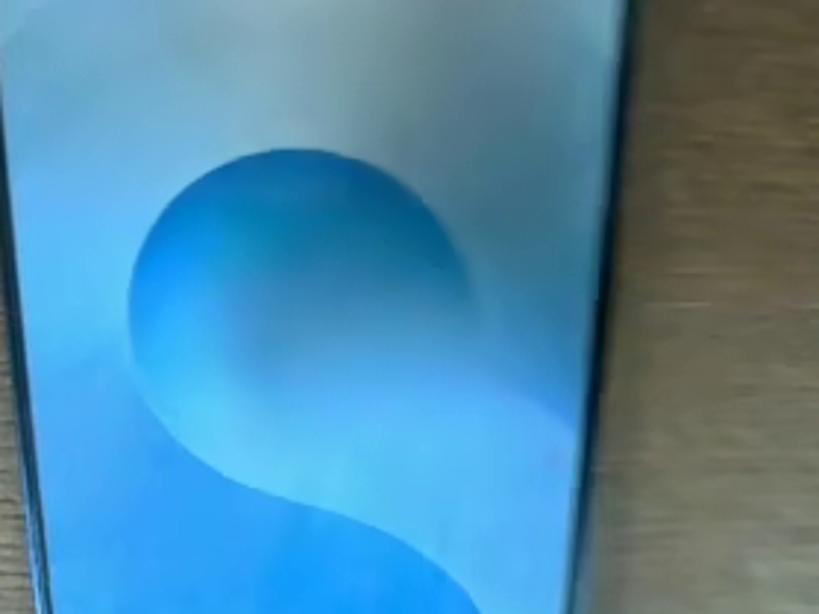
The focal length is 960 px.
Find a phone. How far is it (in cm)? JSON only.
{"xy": [303, 77], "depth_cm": 11.0}
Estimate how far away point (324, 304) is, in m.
0.12
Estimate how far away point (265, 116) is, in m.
0.11
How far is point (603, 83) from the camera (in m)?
0.11
